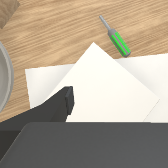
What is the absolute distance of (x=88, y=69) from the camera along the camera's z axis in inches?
10.22

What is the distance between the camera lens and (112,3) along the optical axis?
0.293 metres

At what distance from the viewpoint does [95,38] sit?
11.71 inches

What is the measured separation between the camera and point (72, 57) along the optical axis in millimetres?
299

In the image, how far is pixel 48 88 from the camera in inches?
11.88

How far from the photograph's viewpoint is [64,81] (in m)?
0.260

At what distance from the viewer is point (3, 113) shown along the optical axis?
0.304 metres

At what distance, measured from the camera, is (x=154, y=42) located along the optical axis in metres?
0.301

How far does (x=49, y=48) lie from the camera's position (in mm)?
297
